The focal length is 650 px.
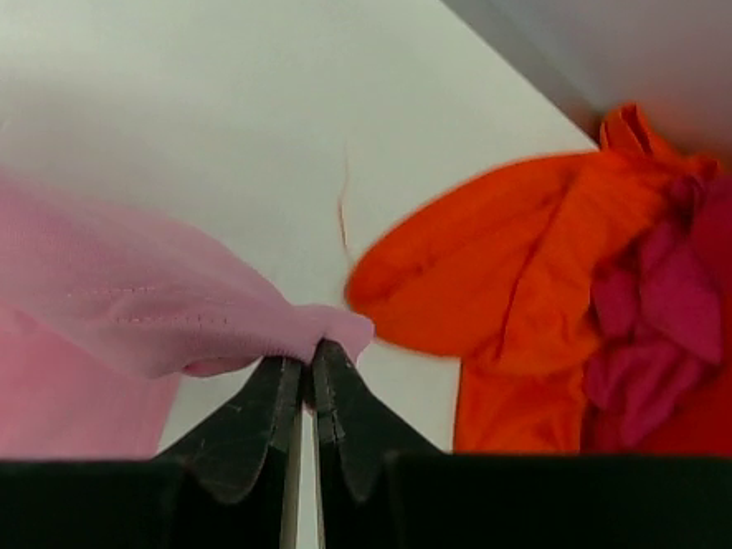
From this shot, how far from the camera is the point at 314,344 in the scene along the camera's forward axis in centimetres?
13.7

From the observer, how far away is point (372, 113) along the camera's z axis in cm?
33.3

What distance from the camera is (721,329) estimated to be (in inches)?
14.16

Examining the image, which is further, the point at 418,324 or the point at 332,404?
the point at 418,324

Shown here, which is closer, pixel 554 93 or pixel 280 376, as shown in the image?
pixel 280 376

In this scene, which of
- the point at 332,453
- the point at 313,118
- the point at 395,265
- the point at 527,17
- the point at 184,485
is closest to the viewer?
the point at 184,485

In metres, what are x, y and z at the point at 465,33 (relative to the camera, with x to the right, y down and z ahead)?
(0.053, -0.131, 0.357)

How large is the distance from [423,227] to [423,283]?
0.031 metres

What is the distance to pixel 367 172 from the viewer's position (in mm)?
338

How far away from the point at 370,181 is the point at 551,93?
0.464 ft

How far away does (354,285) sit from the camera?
0.341 meters

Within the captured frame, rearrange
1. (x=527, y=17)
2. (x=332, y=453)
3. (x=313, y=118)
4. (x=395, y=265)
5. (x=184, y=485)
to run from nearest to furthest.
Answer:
1. (x=184, y=485)
2. (x=332, y=453)
3. (x=313, y=118)
4. (x=395, y=265)
5. (x=527, y=17)

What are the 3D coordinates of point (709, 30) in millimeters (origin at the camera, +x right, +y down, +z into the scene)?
(165, -118, 326)

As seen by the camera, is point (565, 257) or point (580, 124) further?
point (580, 124)

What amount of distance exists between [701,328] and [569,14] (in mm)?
183

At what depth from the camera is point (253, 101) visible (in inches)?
11.75

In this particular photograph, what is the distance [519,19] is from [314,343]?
30.7 cm

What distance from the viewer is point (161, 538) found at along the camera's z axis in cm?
3.0

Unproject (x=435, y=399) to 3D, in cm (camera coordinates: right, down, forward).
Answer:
(4.0, 7.3, 38.7)

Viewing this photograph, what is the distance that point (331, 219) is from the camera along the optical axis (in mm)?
330

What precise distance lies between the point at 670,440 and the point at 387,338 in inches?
6.72

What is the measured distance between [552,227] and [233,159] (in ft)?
0.625

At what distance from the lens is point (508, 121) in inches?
15.05
